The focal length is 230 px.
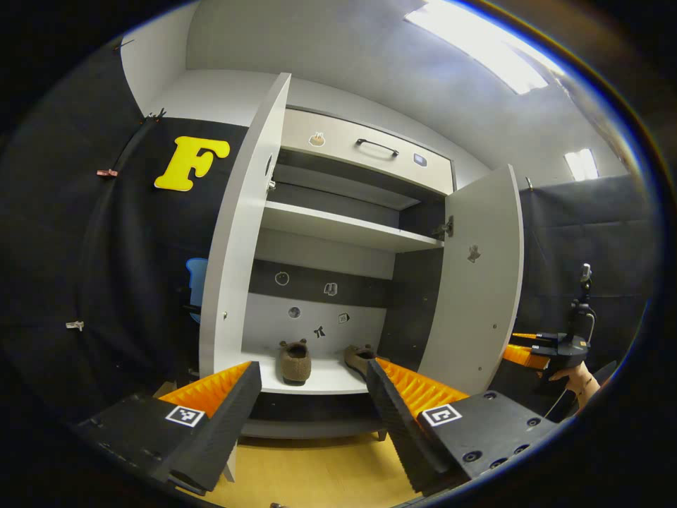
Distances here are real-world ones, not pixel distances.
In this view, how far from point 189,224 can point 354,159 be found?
26.80 inches

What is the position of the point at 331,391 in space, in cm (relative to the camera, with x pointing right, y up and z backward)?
(-0.6, -36.5, -43.9)

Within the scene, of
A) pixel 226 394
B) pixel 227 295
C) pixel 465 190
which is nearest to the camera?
pixel 226 394

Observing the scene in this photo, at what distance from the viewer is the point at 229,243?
177mm

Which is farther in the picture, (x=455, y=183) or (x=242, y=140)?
(x=242, y=140)

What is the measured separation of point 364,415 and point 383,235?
640mm

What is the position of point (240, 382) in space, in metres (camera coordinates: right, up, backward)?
(-0.055, -0.086, -0.102)

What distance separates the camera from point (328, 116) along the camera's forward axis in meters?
0.508

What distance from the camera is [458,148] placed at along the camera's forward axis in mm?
2002

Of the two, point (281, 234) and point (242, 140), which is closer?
point (281, 234)

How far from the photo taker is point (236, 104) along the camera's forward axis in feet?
2.844

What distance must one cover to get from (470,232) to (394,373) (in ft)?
1.545

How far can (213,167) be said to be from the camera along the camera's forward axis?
0.794m

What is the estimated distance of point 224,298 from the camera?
0.188 meters

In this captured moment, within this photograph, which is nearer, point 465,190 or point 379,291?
point 465,190

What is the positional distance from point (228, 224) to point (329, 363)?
24.18 inches

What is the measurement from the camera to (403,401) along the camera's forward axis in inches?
3.36

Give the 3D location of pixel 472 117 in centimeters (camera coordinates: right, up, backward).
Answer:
(133.6, 146.9, -147.9)

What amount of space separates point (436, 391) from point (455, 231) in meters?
0.522

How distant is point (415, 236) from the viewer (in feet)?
1.823

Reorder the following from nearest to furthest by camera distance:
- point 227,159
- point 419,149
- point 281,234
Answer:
point 419,149 < point 281,234 < point 227,159

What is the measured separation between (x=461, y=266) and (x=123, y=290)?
1142 millimetres

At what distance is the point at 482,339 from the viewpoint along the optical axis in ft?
1.179
